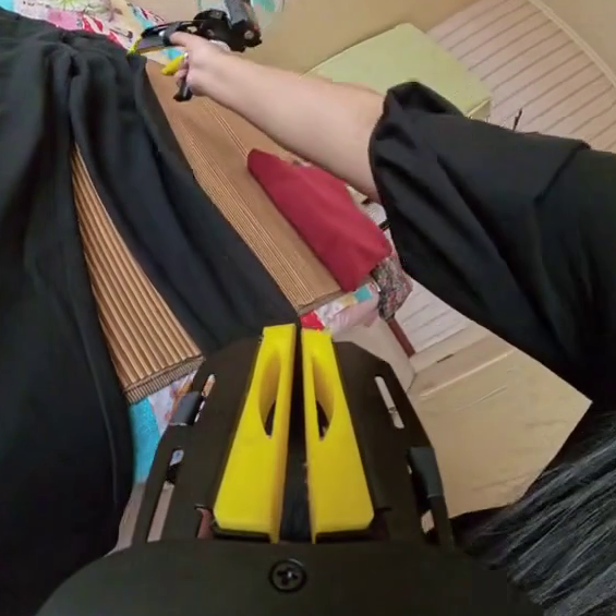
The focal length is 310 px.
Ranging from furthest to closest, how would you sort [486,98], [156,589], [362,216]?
[486,98] > [362,216] > [156,589]

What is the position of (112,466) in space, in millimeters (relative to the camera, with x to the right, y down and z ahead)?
(-132, 104, 165)

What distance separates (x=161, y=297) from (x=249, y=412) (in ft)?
0.793

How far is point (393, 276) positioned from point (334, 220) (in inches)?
11.31

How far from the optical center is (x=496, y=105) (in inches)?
75.84

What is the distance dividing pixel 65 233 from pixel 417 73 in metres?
2.476

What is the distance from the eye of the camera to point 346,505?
0.061 meters

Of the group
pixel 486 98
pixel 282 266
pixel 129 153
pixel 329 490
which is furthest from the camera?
pixel 486 98

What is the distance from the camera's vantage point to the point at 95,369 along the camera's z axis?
181mm

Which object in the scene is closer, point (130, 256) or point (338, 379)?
point (338, 379)

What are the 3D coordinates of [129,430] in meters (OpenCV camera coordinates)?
(-0.127, 0.084, 0.185)

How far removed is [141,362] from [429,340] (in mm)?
2886

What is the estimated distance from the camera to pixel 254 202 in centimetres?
57.7

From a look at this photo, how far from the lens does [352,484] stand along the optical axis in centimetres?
6.5

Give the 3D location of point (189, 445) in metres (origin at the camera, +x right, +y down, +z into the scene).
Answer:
(-0.031, 0.035, 0.071)

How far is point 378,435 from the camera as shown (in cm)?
7.8

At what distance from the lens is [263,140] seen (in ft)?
2.782

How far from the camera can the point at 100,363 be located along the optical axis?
0.612 feet

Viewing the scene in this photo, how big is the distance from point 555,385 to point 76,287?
1.479 meters

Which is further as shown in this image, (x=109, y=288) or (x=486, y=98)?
(x=486, y=98)

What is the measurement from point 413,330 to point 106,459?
2.888 m

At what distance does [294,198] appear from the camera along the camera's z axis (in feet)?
2.102
